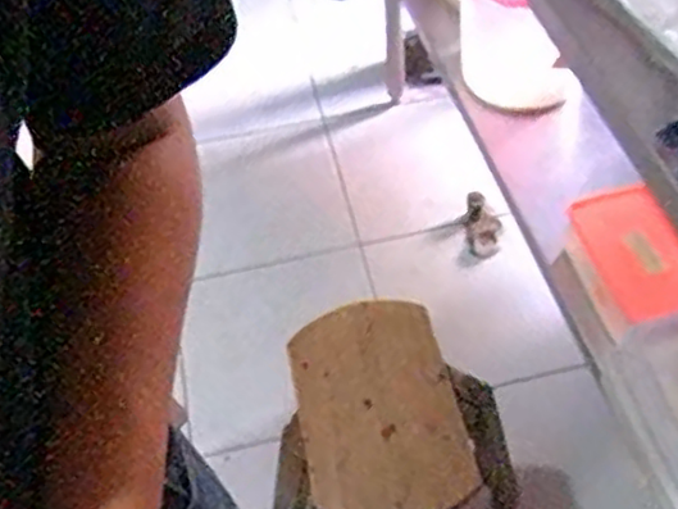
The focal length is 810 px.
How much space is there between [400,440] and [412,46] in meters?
1.078

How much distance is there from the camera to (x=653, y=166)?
0.678 meters

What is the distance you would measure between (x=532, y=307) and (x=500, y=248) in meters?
0.169

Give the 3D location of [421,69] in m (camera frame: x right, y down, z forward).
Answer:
(0.188, -0.414, 1.834)

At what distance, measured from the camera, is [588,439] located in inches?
54.57

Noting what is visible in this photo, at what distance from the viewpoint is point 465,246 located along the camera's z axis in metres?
1.689

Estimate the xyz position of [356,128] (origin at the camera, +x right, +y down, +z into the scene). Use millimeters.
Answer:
(46, -293, 1920)

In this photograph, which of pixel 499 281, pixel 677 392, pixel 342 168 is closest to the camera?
pixel 677 392

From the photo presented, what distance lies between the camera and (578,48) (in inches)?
30.87

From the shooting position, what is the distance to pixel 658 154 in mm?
672

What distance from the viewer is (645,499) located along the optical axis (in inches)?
51.50

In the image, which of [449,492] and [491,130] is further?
[491,130]

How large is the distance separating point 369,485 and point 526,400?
62.4 cm

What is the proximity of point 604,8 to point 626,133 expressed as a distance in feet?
0.507

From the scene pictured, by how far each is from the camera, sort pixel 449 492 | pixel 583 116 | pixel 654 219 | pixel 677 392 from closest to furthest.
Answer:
1. pixel 449 492
2. pixel 677 392
3. pixel 654 219
4. pixel 583 116

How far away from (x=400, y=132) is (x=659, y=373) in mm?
971

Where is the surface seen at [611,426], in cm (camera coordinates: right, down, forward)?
(47.1, 29.5, 135.8)

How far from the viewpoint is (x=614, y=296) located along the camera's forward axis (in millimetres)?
1132

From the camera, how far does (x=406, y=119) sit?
1.858 m

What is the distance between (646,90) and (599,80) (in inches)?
2.21

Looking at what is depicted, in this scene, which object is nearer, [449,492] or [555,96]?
[449,492]

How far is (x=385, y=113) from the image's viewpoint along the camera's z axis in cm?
188.6
